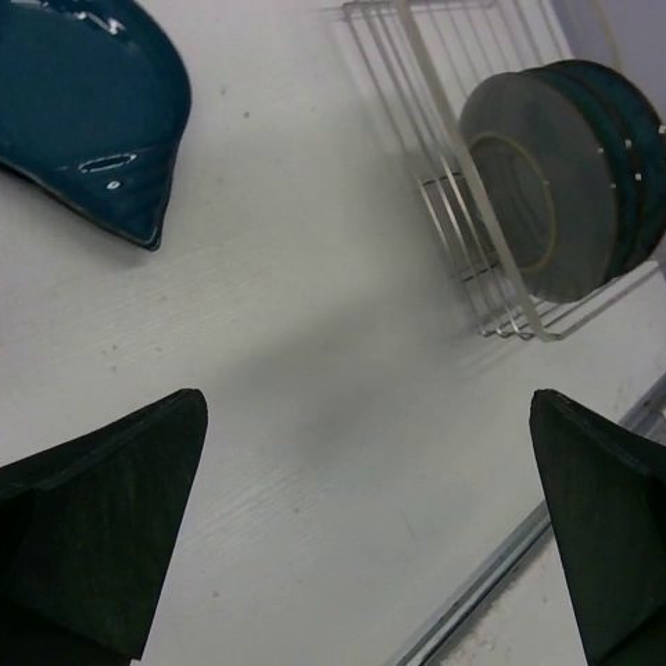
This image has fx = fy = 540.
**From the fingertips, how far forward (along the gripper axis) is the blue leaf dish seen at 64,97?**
28.1 centimetres.

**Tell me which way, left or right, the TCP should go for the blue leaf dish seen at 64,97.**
Left.

